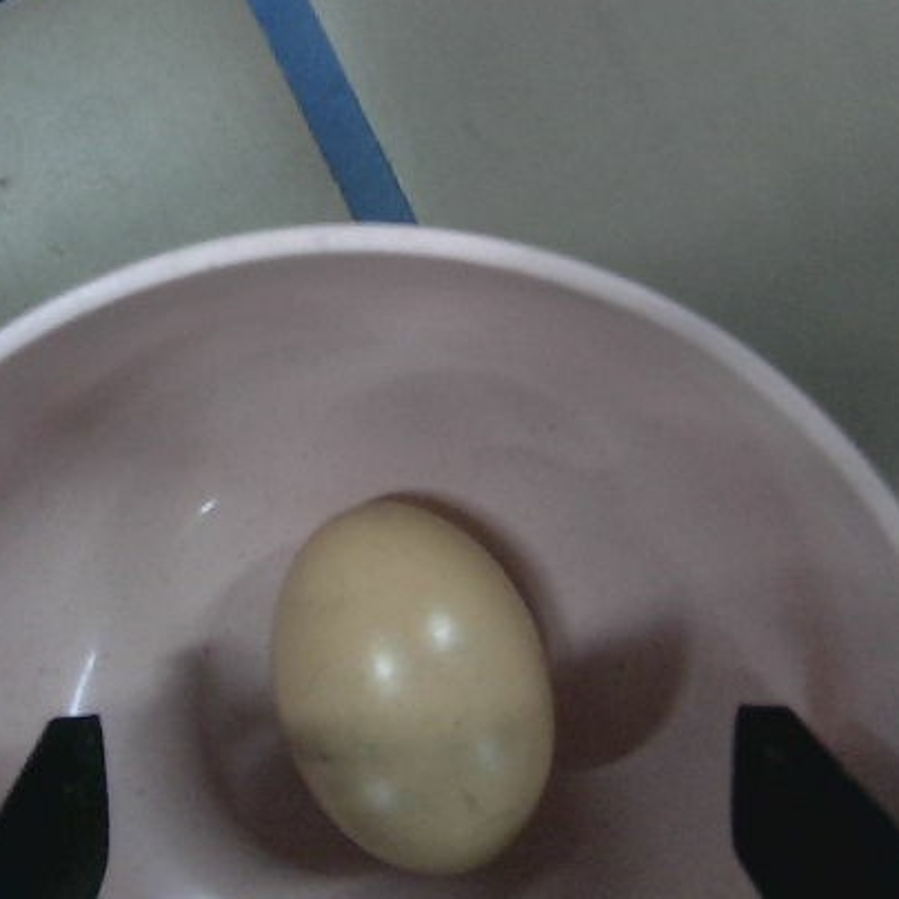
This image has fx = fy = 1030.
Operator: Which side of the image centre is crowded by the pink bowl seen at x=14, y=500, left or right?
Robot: left
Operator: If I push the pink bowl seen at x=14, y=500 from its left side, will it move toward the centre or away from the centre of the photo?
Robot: toward the centre
